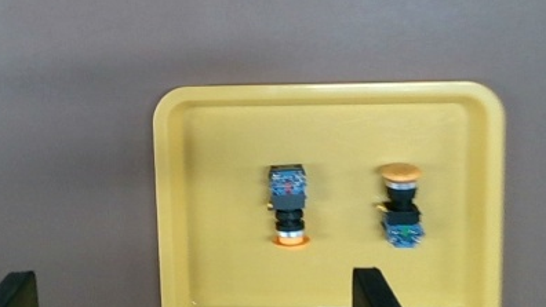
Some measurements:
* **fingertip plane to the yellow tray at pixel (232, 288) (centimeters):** 38.2
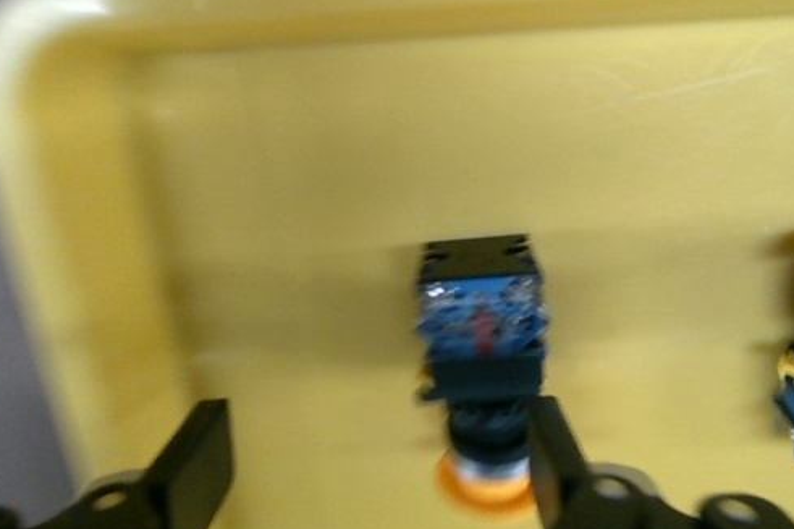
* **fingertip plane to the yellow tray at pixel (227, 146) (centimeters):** 4.5
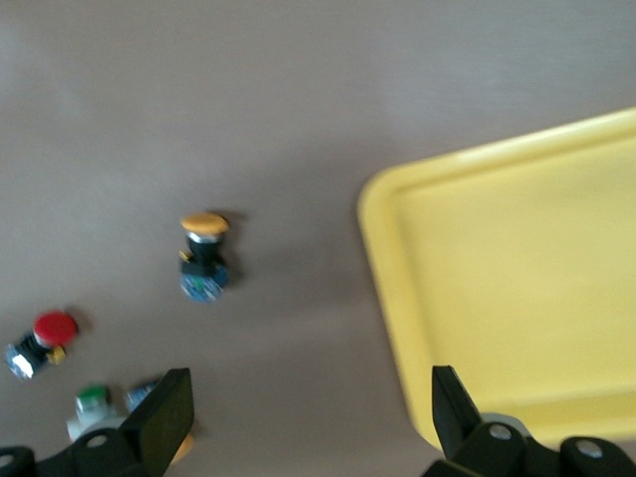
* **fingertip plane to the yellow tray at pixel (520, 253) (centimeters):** 18.4
